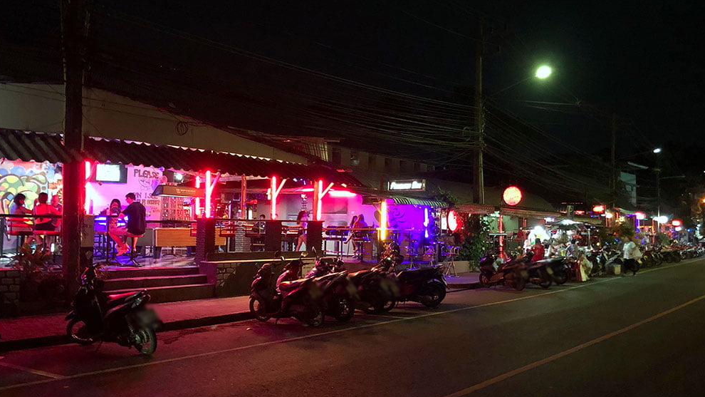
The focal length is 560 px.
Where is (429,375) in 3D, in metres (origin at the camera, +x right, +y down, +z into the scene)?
(0.98, 2.24, 7.08)

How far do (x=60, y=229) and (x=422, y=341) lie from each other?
941cm

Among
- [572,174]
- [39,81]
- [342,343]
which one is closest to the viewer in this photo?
[342,343]

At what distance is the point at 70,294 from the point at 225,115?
11197 mm

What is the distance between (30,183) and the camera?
636 inches

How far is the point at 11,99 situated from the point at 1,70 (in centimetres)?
73

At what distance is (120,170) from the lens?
17.1 metres

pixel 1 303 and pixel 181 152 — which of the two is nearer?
pixel 1 303

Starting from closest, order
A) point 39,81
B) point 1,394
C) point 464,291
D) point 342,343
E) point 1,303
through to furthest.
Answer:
1. point 1,394
2. point 342,343
3. point 1,303
4. point 39,81
5. point 464,291

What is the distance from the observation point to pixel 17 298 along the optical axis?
36.6 feet

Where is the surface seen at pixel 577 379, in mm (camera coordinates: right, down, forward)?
(2805, 2250, 6906)

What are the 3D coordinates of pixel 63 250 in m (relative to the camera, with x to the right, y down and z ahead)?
(-5.95, 1.07, 11.84)

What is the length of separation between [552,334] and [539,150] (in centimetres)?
3539

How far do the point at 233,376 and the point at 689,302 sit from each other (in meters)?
12.8

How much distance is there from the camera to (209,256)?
1472 cm

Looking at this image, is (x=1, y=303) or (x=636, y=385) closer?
(x=636, y=385)

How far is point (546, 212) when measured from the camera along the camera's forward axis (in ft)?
98.3

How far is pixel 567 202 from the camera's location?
48419mm

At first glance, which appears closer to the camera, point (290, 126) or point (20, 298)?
point (20, 298)

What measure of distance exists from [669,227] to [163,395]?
70.9 meters

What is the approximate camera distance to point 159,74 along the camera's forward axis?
49.9 feet

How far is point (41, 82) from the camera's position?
46.9 ft

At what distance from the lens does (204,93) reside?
2027cm
